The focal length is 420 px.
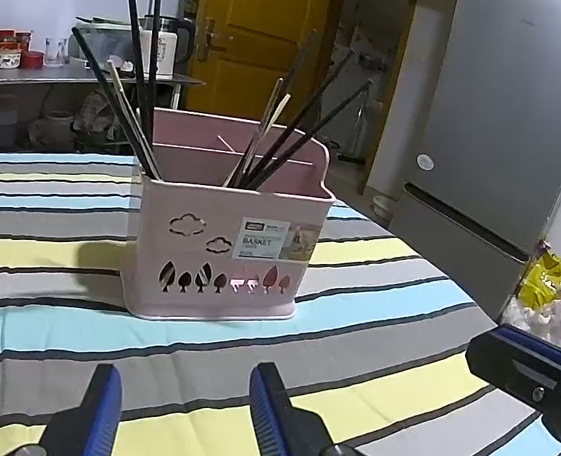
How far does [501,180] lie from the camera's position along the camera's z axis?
3.733ft

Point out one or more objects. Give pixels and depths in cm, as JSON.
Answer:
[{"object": "grey fridge", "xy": [512, 138], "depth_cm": 109.3}, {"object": "steel counter", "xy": [25, 77], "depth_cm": 107.1}]

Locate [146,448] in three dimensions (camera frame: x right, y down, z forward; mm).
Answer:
(-69, 120, 200)

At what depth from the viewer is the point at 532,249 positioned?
1.096 metres

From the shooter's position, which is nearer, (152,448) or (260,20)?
(152,448)

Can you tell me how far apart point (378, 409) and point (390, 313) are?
131 millimetres

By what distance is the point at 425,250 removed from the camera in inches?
52.14

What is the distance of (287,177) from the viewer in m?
0.345

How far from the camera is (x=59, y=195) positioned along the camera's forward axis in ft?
1.405

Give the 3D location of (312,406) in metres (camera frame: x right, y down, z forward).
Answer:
(0.025, 0.119, 0.269)

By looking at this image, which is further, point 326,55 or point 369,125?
point 369,125

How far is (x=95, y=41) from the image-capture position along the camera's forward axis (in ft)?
4.600

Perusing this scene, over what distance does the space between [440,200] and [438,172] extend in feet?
0.284

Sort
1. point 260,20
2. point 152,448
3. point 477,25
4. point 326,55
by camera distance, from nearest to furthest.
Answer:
point 152,448 < point 477,25 < point 260,20 < point 326,55

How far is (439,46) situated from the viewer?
272.5 cm

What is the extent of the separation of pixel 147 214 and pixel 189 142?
9.8cm

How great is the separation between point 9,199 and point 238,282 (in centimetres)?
27.5

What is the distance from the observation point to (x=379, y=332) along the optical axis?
0.368m
